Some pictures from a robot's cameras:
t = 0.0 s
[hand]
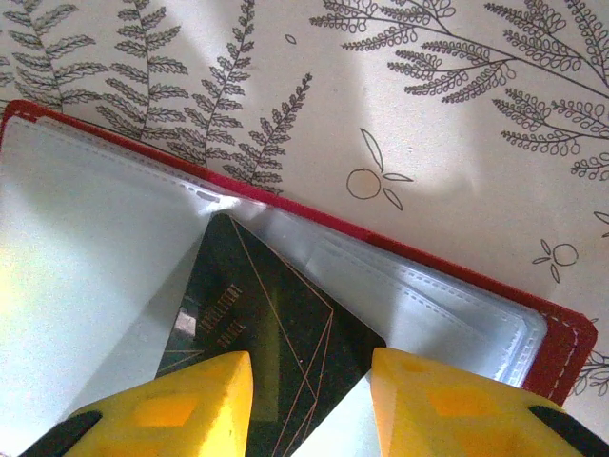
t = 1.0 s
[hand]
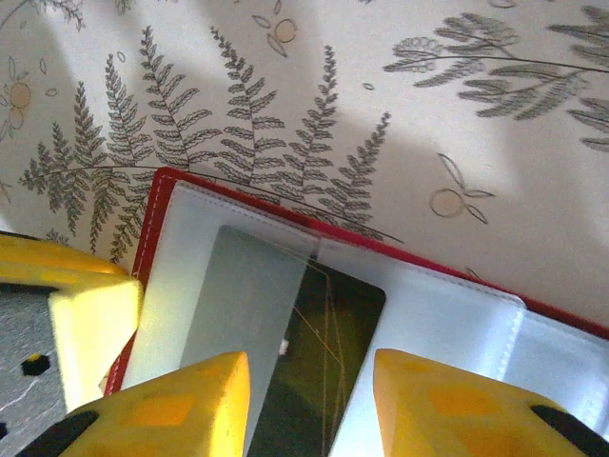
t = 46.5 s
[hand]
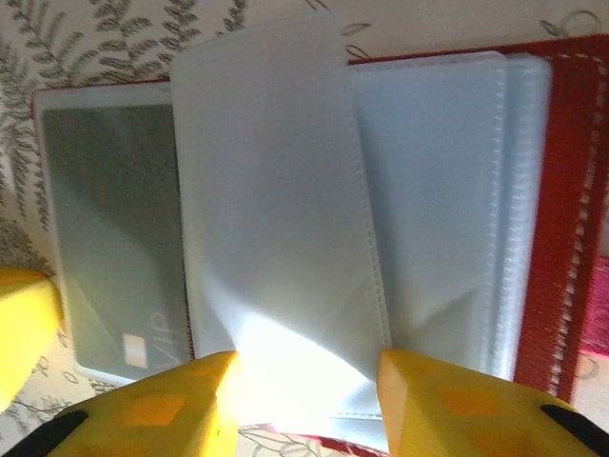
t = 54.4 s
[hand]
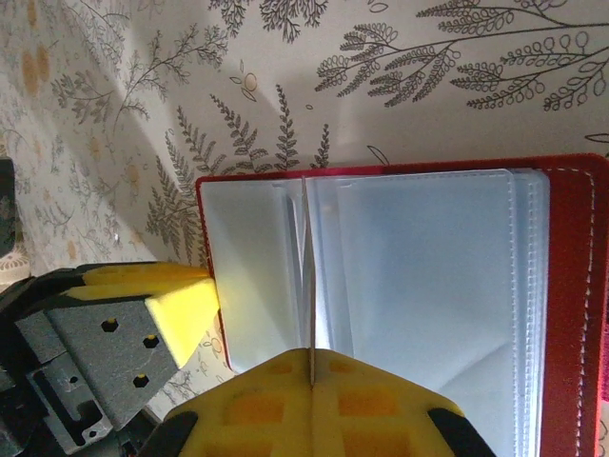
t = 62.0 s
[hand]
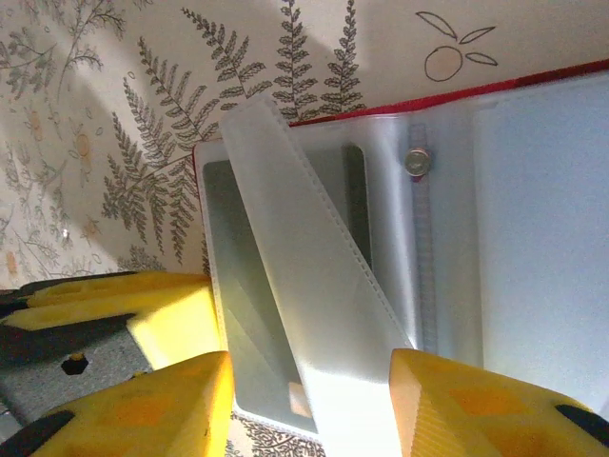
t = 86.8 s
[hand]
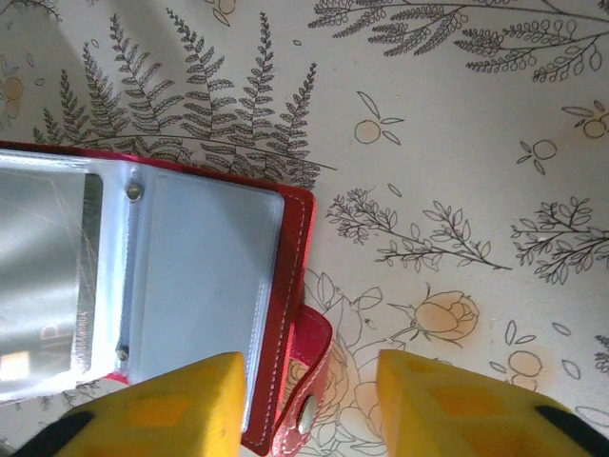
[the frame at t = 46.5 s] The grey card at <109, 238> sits one hundred twelve millimetres from the camera.
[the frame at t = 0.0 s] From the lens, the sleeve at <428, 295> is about ninety millimetres away.
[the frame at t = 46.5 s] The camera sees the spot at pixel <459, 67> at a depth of seventy-seven millimetres.
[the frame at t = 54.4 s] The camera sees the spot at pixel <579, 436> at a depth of ninety-eight millimetres.
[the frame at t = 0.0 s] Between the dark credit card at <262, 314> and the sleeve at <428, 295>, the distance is forty-one millimetres.
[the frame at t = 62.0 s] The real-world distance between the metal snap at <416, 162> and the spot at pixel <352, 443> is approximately eighty-one millimetres.
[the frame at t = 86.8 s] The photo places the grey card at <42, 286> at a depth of one hundred thirty-two millimetres.
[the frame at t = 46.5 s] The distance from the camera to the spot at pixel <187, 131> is ninety-four millimetres.
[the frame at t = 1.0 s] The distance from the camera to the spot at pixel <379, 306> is one hundred one millimetres.
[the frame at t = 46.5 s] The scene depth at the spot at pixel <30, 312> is one hundred twenty-four millimetres.
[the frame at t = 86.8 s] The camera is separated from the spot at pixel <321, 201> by one hundred thirty-one millimetres.
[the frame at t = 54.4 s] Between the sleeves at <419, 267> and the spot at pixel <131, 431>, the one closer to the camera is the sleeves at <419, 267>.
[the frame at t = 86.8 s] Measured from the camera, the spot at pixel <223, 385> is seventy-three millimetres away.
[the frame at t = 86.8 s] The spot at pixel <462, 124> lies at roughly one hundred thirteen millimetres from the camera.
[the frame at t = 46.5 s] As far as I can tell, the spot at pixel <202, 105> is ninety-one millimetres from the camera.
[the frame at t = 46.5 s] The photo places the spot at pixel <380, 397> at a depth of ninety-four millimetres.
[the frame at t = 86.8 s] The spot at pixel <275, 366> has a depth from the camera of one hundred thirty-five millimetres.
